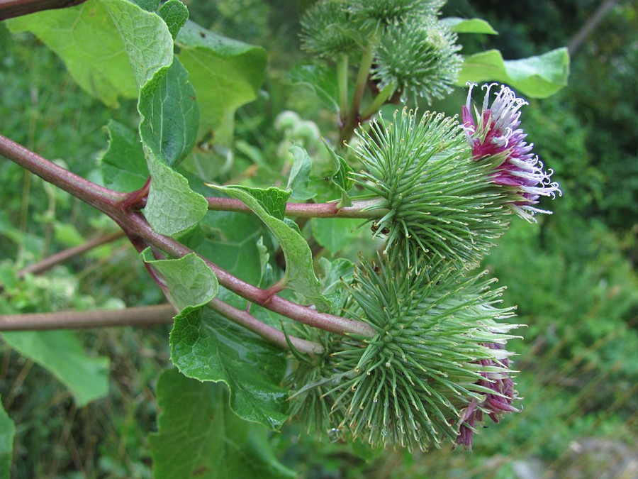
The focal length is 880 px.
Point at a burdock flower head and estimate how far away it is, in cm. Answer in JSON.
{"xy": [507, 150], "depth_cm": 14.1}
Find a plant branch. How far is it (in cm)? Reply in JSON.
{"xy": [251, 289], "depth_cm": 14.1}
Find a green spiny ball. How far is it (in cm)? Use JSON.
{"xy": [407, 357], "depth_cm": 14.4}
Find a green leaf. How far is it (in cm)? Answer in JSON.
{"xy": [286, 240], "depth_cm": 13.3}
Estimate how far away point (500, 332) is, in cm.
14.7
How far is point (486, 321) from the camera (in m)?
0.15
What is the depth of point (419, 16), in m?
0.17
